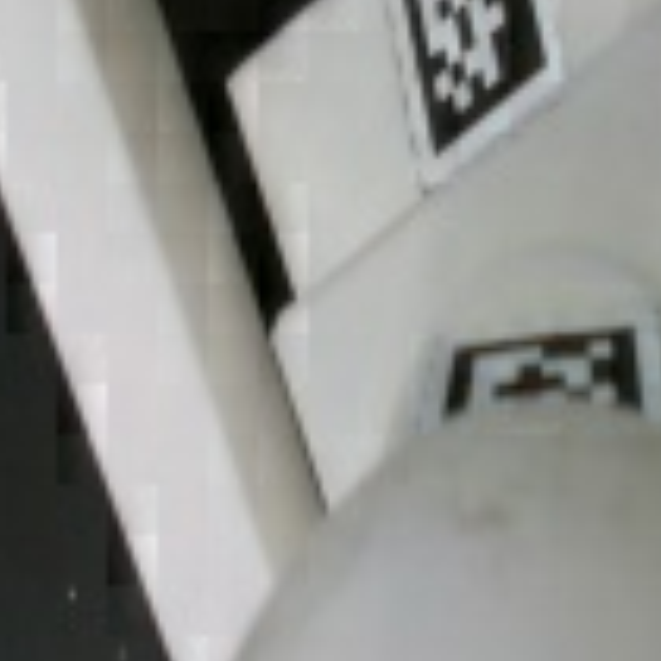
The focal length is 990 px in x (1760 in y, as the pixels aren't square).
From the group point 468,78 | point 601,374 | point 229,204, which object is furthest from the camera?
point 229,204

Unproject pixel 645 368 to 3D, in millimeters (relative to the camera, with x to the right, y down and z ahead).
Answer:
(34, 2, 103)

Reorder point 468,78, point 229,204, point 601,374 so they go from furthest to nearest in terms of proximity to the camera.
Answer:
point 229,204 → point 468,78 → point 601,374

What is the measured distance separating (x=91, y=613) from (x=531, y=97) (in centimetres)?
11.2

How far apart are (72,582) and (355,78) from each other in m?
0.086

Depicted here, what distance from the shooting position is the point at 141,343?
17.3 cm

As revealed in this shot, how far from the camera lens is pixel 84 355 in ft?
0.573

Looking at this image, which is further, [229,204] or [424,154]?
[229,204]

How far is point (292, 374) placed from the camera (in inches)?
5.23

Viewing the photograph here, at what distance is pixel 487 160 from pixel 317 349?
0.087ft

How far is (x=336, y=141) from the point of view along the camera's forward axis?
0.591ft

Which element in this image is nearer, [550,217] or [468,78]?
[550,217]

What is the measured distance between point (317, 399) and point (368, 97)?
5.5 centimetres

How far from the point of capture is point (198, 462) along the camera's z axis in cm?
17.6

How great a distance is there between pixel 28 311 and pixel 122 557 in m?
0.033

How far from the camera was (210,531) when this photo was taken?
7.00 inches

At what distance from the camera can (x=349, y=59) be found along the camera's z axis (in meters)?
0.178

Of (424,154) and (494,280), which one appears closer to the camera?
(494,280)

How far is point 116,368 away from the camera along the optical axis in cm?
17.5

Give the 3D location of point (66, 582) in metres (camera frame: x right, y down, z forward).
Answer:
(-0.053, 0.029, 0.214)

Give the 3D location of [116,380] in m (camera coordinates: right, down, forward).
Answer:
(-0.036, 0.005, 0.175)

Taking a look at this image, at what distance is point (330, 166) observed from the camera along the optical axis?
0.593 feet
